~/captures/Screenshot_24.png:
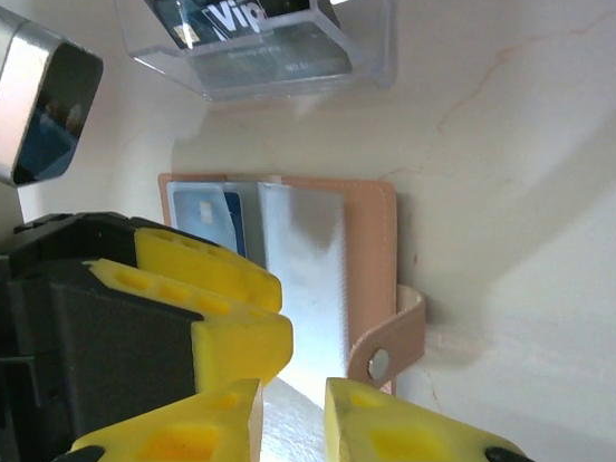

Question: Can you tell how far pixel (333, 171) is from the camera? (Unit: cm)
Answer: 18.7 centimetres

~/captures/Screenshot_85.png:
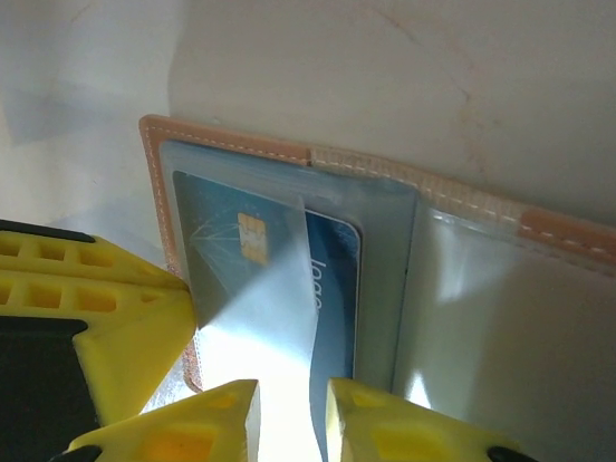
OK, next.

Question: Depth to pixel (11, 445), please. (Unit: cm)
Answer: 9.6 centimetres

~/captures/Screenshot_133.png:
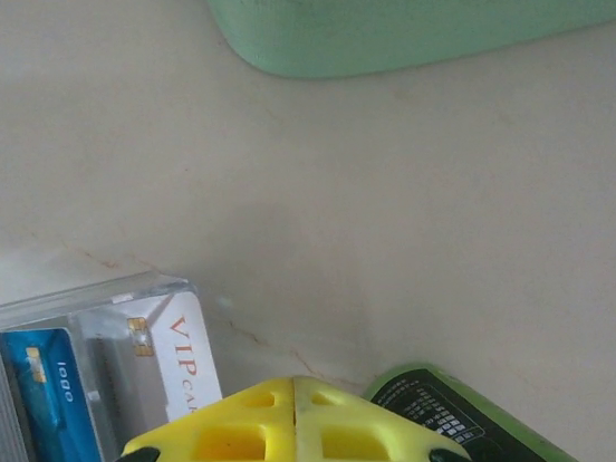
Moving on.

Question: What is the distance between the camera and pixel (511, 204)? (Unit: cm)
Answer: 18.7 centimetres

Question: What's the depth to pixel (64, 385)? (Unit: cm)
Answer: 11.8 centimetres

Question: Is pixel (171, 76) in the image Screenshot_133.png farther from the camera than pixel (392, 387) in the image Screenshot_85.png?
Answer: yes

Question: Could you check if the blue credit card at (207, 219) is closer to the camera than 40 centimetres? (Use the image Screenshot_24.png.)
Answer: yes

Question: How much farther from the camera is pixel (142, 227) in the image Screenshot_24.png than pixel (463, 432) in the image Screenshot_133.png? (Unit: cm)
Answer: 5.2 centimetres

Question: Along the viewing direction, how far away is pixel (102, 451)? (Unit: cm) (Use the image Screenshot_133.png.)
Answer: 11.3 centimetres

